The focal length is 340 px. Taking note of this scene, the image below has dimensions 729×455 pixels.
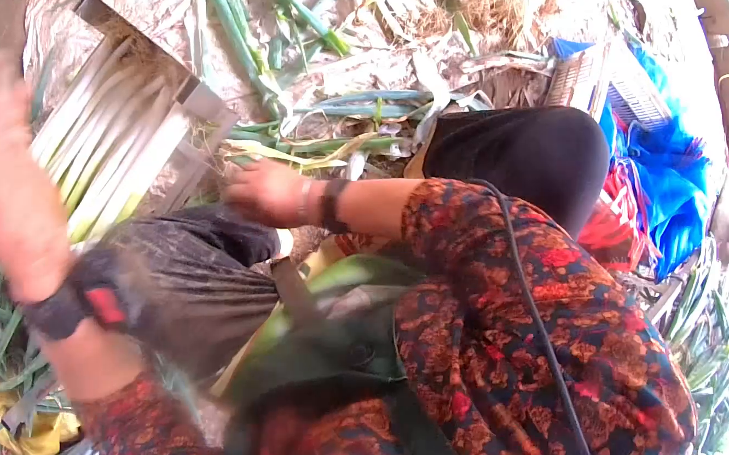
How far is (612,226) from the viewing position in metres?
0.62

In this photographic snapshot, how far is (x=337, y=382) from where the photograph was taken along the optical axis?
0.788ft

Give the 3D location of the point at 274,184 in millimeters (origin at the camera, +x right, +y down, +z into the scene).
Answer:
(-111, -52, 404)

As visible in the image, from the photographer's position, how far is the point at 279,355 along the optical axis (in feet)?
0.91

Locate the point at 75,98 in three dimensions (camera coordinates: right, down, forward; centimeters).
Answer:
(-47.5, -20.4, 36.9)

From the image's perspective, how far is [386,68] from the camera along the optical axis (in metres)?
0.70

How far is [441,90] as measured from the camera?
0.70 metres

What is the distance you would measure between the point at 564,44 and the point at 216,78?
96.8 cm

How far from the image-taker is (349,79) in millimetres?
688

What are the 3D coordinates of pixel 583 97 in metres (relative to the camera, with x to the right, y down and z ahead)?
(0.529, -0.294, 0.633)

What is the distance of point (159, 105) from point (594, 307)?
550mm

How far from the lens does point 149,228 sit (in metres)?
0.30

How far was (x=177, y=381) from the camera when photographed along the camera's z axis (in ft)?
0.92

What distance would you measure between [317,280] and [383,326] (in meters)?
0.12

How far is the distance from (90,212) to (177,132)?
197mm

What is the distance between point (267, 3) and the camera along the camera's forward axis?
620mm
